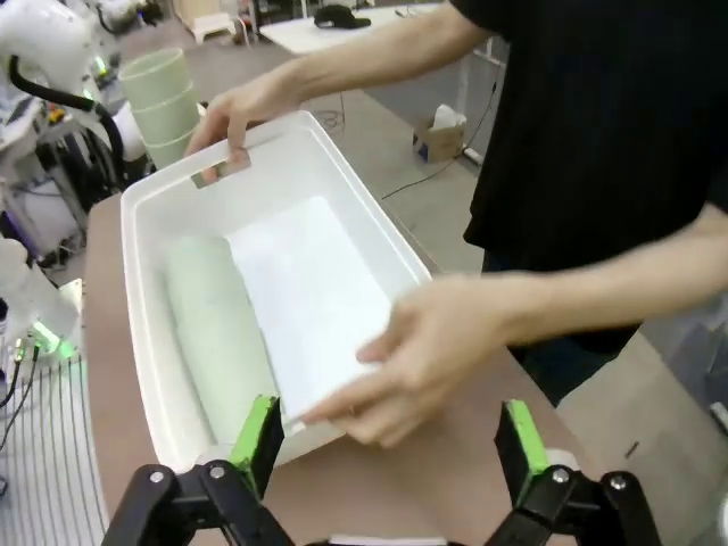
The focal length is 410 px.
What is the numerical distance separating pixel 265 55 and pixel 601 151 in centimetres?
479.2

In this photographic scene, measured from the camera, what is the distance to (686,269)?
0.28 meters

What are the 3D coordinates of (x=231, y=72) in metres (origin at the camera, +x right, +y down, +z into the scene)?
(-1.439, -2.394, 3.831)

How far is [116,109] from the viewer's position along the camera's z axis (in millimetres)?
1706

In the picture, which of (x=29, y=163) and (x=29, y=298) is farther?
(x=29, y=163)

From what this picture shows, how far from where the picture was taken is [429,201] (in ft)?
7.11

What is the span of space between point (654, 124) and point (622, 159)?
0.198 ft

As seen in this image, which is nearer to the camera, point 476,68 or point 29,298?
point 29,298

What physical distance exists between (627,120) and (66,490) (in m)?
1.02

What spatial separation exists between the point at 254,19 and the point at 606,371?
5233mm

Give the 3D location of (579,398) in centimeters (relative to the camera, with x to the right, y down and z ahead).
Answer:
(86.4, 42.6, 143.4)

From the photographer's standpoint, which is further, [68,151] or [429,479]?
[68,151]

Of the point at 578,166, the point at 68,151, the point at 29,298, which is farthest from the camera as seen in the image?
the point at 68,151

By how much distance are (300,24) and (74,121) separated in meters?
1.28

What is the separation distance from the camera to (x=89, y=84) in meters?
1.62

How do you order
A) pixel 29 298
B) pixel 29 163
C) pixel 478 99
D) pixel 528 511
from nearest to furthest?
pixel 528 511 < pixel 29 298 < pixel 29 163 < pixel 478 99

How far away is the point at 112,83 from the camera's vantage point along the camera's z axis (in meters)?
1.88

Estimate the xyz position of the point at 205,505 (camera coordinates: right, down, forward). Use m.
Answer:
(-0.041, 0.055, 0.089)

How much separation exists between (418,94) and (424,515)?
331.2 cm

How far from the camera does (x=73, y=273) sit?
2.03m

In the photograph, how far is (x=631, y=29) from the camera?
0.942 ft

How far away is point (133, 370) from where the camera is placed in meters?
0.56

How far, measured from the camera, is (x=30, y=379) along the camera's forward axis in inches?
25.62
